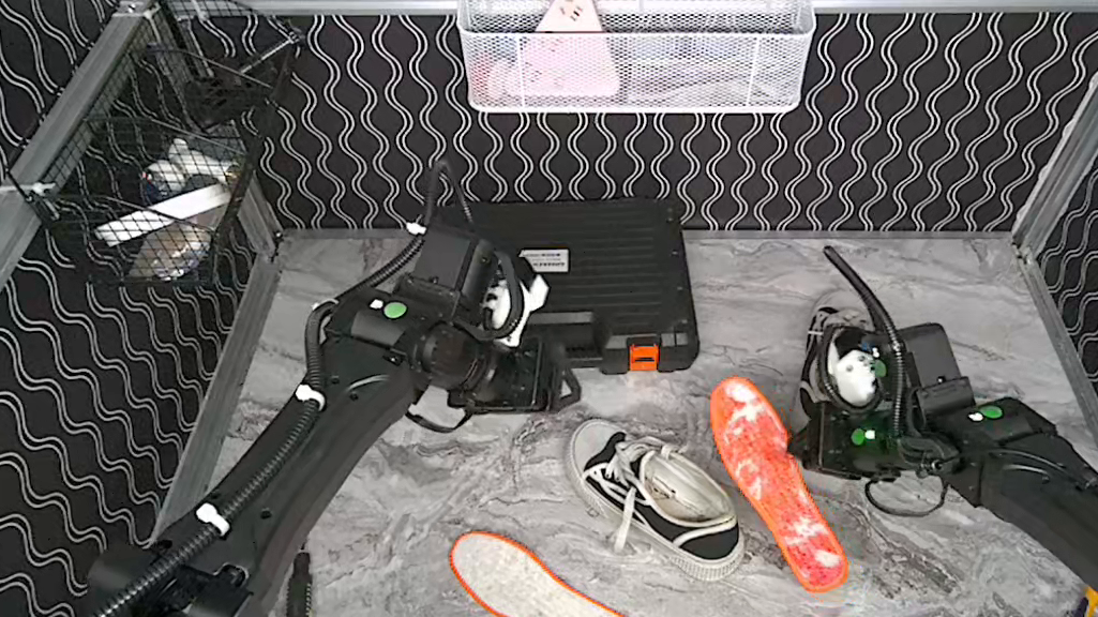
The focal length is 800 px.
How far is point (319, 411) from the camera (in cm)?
50.7
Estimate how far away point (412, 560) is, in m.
0.913
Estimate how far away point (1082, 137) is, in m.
1.095
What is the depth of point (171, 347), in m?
1.015
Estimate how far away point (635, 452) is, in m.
0.910
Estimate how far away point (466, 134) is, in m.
1.142
